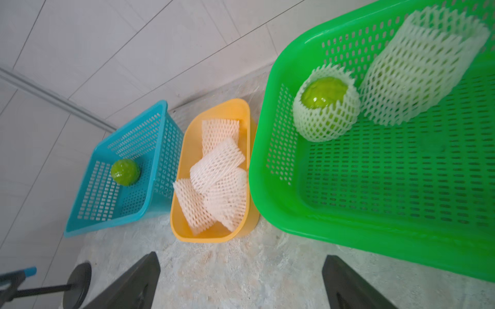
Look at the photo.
What do the fingertips have to move, sideways, up/down and forward/back, to reach the yellow bin at (234, 108)? Approximately 1.4 cm to the left, 2.4 cm up and 29.9 cm forward.
